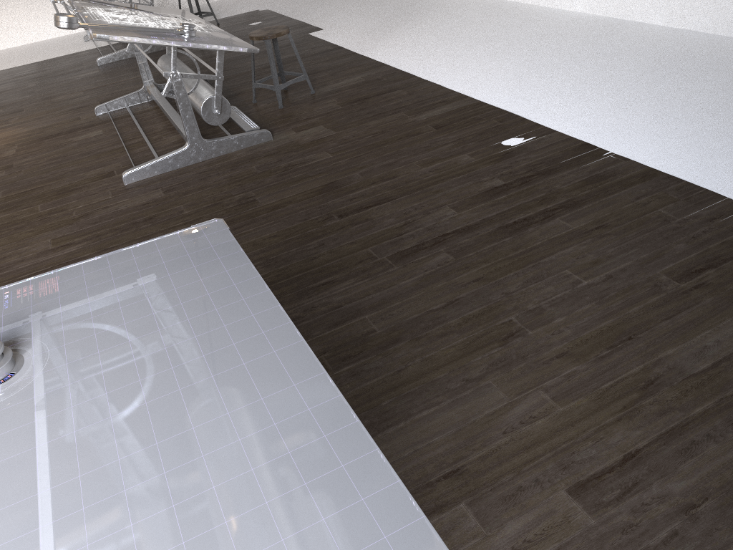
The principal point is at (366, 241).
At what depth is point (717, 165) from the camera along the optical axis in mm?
3057

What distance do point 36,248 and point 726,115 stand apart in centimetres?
381

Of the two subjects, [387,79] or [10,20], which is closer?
[387,79]

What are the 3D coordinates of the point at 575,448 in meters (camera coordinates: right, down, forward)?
(0.59, 0.58, 1.78)

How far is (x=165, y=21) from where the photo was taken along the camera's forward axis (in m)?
4.41

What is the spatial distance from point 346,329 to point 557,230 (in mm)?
1054

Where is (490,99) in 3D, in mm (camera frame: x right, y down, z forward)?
(840, -964, 4286)

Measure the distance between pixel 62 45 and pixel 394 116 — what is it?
6.11 meters

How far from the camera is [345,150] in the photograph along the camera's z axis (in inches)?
152

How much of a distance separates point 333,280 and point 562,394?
1083 mm

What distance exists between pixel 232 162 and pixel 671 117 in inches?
103

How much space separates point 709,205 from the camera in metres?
2.76

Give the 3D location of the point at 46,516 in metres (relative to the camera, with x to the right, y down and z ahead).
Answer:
(-0.44, 0.38, 0.87)

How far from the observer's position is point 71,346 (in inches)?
47.5

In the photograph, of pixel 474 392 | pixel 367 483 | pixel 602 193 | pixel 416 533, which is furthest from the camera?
pixel 602 193

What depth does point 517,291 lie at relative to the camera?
2433 millimetres

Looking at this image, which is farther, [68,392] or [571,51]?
[571,51]

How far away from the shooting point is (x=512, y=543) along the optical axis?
157 cm

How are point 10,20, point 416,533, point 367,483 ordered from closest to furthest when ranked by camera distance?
point 416,533 < point 367,483 < point 10,20

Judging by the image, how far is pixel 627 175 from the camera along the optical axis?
10.2 feet

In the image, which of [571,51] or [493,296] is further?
[571,51]

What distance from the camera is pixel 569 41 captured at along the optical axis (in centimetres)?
517

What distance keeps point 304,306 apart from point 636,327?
1.23 metres
